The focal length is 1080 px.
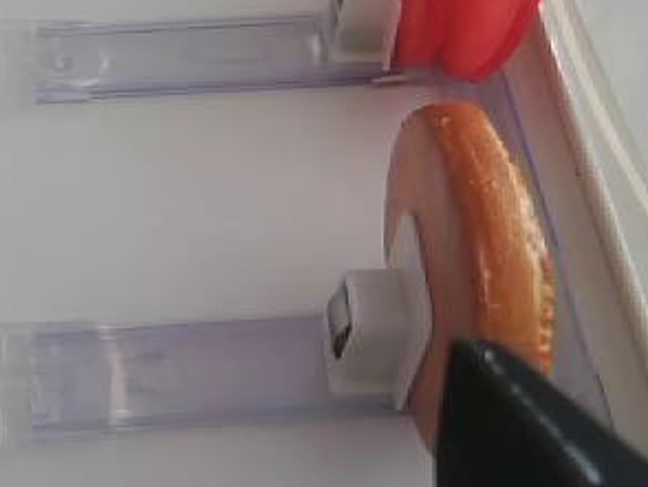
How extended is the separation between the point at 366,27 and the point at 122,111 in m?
0.097

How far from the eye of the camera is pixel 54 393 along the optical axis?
0.345 meters

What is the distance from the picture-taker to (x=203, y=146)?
1.293ft

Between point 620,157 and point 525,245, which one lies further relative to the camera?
point 620,157

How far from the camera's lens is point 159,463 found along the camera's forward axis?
0.334 metres

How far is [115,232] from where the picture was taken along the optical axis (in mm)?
374

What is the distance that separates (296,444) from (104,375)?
2.55 inches

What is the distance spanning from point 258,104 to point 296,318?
0.090 meters

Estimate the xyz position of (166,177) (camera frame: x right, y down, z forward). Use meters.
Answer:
(-0.057, -0.024, 0.387)

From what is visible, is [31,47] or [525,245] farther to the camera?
[31,47]

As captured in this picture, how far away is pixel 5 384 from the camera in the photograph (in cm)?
34.5

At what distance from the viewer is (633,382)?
0.349 meters

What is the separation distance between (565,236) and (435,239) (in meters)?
0.116

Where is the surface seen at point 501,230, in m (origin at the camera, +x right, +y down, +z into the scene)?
(0.040, -0.003, 0.252)

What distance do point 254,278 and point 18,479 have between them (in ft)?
0.325

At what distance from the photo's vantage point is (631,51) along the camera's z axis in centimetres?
42.0

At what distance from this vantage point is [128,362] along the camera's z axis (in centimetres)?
35.0

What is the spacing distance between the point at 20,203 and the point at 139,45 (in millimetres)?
83

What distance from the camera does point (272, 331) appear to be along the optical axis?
35.7 centimetres

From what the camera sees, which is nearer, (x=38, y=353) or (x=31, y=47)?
(x=38, y=353)

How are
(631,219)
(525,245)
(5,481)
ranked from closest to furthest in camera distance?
(525,245) → (5,481) → (631,219)

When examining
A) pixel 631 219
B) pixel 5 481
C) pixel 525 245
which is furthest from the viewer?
pixel 631 219

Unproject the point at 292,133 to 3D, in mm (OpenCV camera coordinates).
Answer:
(-12, -41, 399)
